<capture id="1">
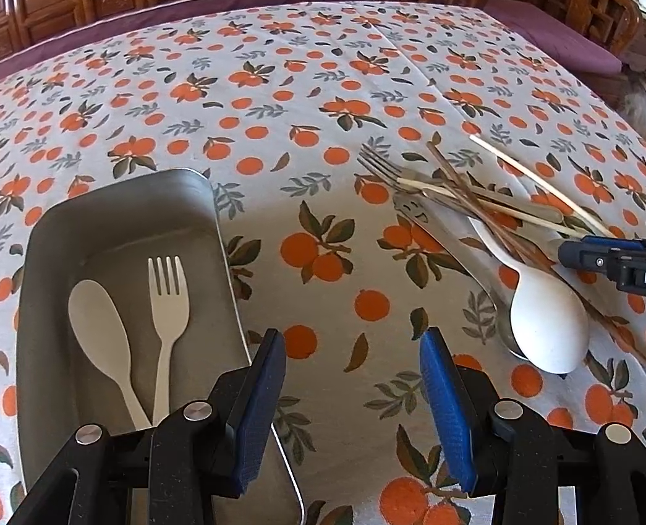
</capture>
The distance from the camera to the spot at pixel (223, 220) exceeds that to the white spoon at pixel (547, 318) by 0.082 meters.
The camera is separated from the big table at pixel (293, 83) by 0.372 meters.
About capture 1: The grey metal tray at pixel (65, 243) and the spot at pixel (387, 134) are 0.275 meters apart.
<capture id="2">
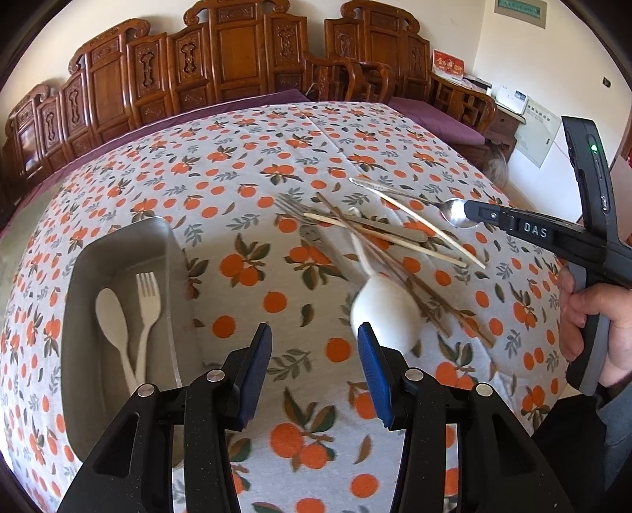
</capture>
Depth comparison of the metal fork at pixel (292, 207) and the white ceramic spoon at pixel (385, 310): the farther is the metal fork.
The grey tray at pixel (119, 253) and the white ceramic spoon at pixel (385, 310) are 0.264 meters apart.
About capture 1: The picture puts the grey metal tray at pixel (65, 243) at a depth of 0.209 meters.
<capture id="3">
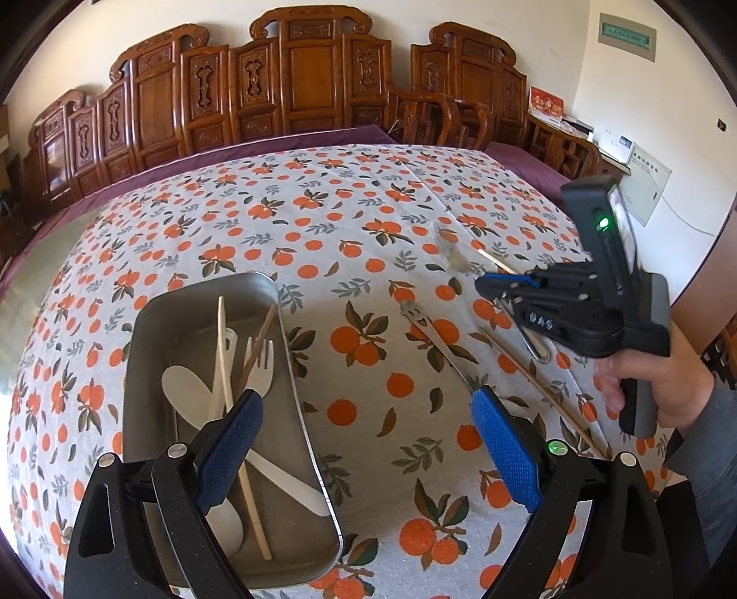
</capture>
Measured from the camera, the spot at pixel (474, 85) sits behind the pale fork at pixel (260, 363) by 0.799 meters.
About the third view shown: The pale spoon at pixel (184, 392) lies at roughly 0.171 meters from the camera.
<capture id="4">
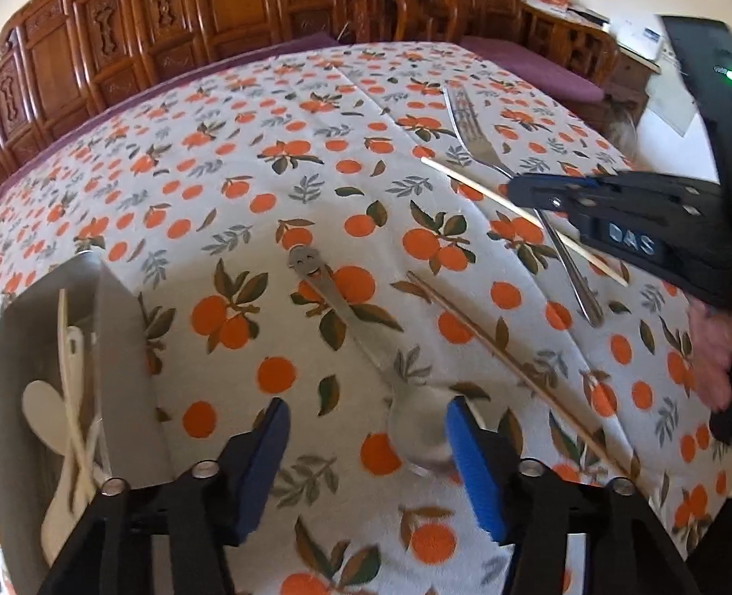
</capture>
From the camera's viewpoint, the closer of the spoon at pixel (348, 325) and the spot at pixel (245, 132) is the spoon at pixel (348, 325).
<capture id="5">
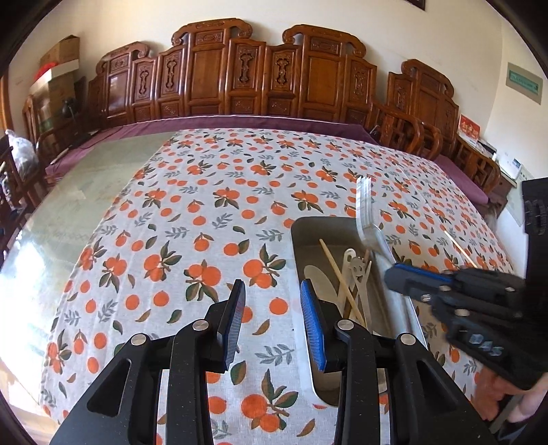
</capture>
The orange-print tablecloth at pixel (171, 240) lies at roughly 0.282 meters from the camera.
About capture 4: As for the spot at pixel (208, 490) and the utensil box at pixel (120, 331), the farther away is the utensil box at pixel (120, 331).
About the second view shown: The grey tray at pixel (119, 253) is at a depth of 0.195 meters.
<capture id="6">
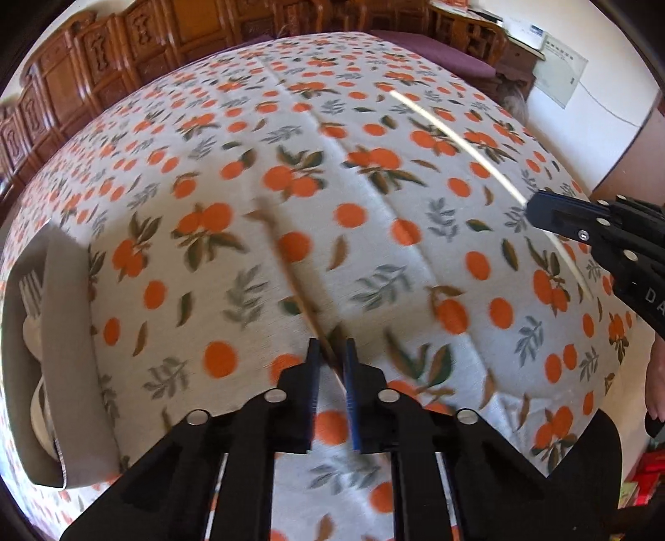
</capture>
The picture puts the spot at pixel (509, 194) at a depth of 0.178 meters.
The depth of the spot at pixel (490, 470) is 0.043 meters.
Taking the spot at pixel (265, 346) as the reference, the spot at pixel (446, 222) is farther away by 0.032 meters.
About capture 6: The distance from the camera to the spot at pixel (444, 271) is 0.148 meters.
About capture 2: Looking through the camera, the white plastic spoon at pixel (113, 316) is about 0.164 meters away.
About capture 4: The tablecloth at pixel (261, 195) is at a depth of 0.245 meters.
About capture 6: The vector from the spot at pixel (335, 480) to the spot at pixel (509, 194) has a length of 0.250 meters.
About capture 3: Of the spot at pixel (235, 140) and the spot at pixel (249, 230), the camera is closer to the spot at pixel (249, 230).
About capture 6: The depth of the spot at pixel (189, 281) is 0.145 meters.
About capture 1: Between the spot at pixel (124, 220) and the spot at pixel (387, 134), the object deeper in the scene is the spot at pixel (387, 134).
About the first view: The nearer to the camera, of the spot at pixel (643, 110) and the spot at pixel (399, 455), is the spot at pixel (399, 455).
